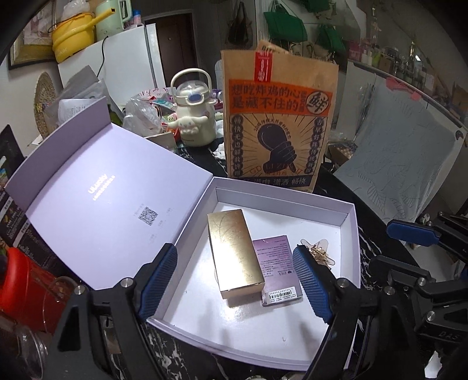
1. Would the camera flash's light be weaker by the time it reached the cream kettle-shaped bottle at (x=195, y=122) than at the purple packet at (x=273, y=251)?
yes
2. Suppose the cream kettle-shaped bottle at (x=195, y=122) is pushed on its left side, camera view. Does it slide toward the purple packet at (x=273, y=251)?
yes
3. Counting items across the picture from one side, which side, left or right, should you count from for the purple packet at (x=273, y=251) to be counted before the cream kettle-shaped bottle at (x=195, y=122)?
right
